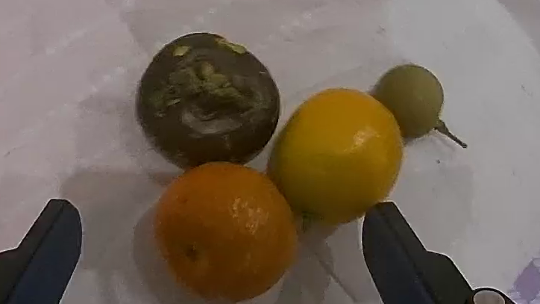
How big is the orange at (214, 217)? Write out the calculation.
Physical size ≈ 3.8 cm
Endpoints: (182, 173), (267, 289)
Size in pixels = sqrt((267 - 182)^2 + (289 - 173)^2) = 144 px
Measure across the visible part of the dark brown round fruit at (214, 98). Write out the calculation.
Physical size ≈ 4.2 cm
Endpoints: (137, 105), (278, 93)
Size in pixels = sqrt((278 - 137)^2 + (105 - 93)^2) = 142 px
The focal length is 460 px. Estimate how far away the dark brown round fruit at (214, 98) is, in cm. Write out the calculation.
Distance = focal length * physical size / size in pixels = 460 * 4.2 / 142 = 13.6 cm
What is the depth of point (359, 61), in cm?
16.2
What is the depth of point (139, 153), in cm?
14.7
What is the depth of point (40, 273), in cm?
8.7
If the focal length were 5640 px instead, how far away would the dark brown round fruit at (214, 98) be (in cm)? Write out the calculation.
Distance = focal length * physical size / size in pixels = 5640 * 4.2 / 142 = 166.8 cm
